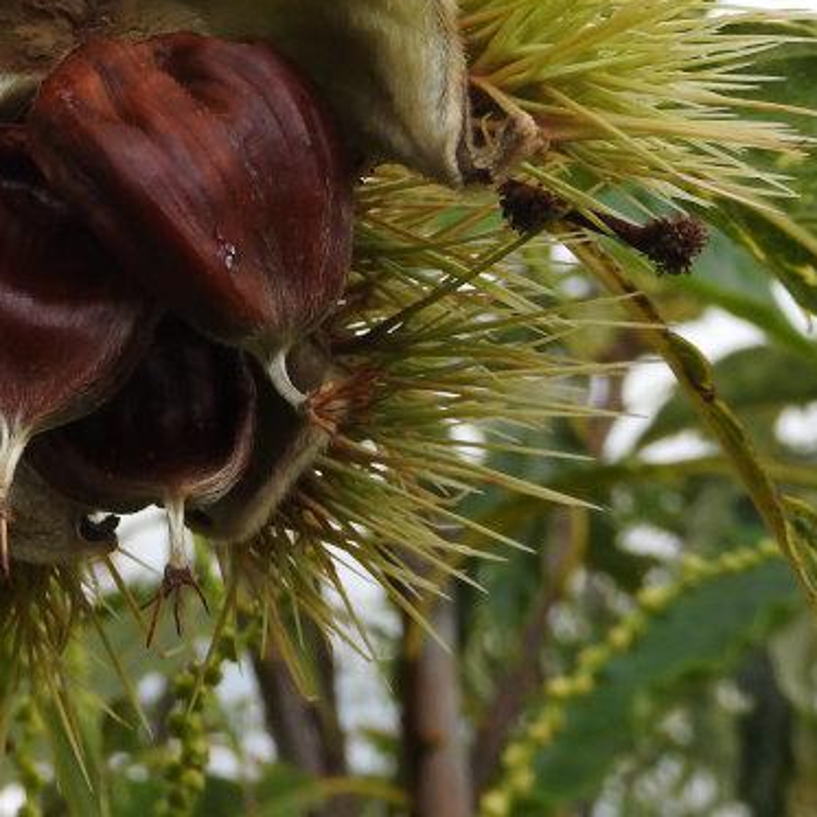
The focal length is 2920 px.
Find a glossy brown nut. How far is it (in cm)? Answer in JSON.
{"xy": [204, 178], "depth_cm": 21.0}
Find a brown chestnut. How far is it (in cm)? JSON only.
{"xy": [18, 305], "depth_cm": 21.4}
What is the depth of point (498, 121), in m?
0.216
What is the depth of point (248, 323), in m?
0.210
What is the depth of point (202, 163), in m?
0.210
